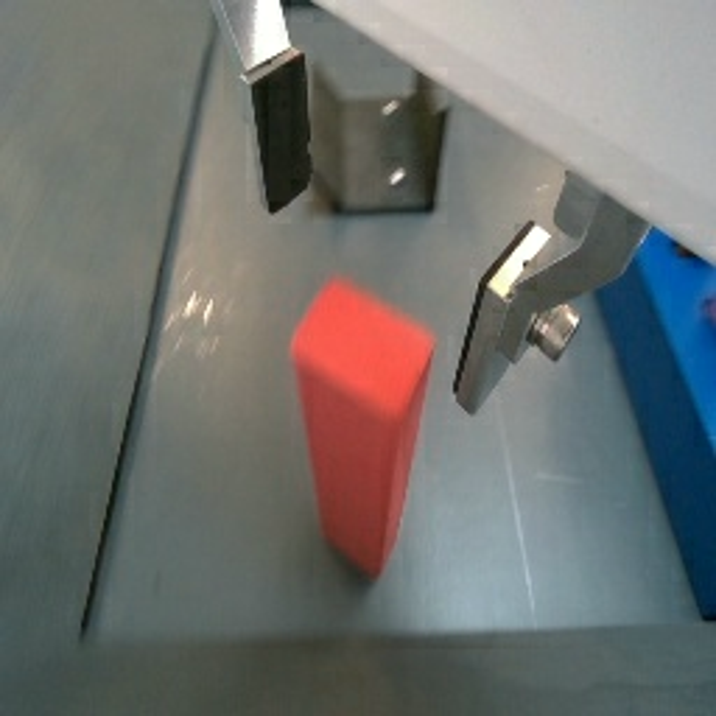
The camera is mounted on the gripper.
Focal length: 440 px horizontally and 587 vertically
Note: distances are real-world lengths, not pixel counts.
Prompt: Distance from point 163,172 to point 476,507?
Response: 12.7 in

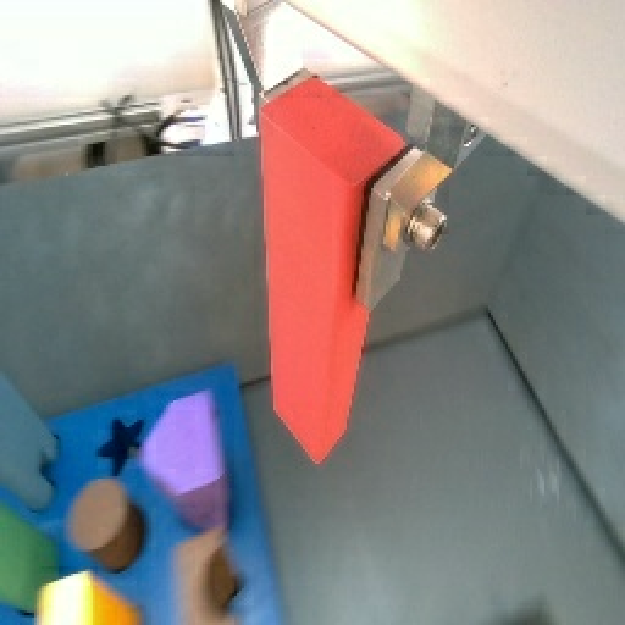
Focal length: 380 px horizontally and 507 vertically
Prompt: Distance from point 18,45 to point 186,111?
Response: 11.6 in

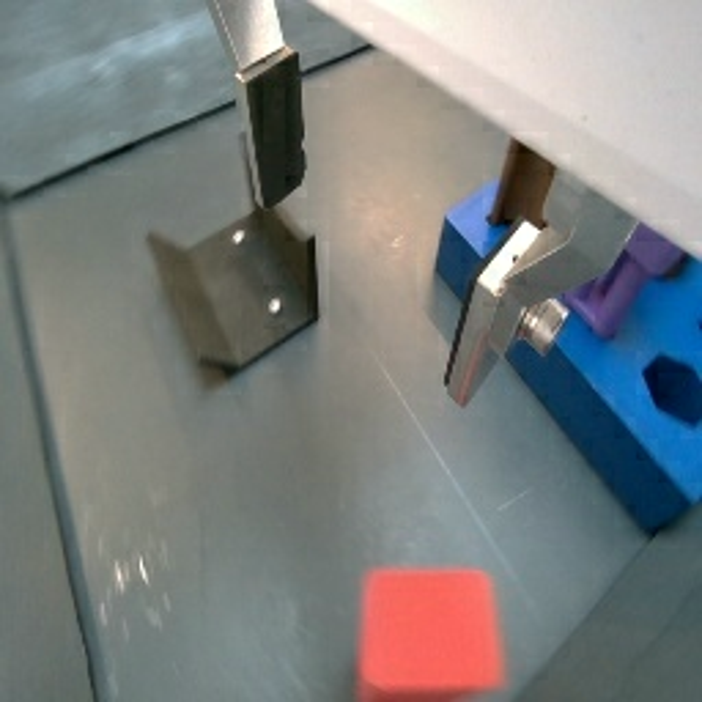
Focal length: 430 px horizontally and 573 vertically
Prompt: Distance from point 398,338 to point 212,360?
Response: 6.1 in

